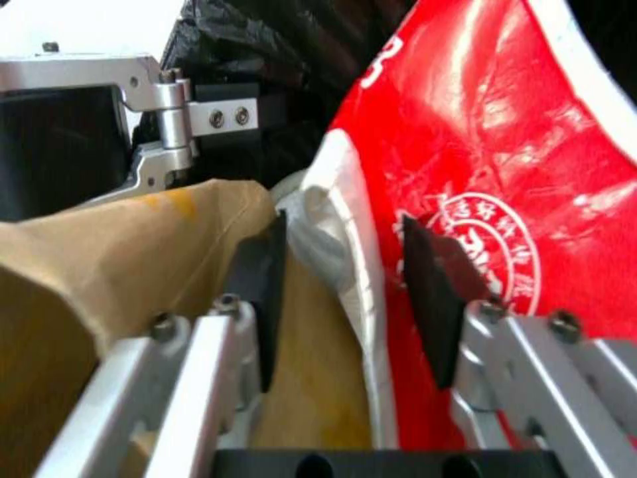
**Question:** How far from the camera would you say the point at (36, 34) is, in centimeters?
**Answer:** 46.3 centimeters

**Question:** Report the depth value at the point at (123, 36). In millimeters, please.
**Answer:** 492 millimeters

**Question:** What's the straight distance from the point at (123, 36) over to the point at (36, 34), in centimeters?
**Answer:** 11.1 centimeters

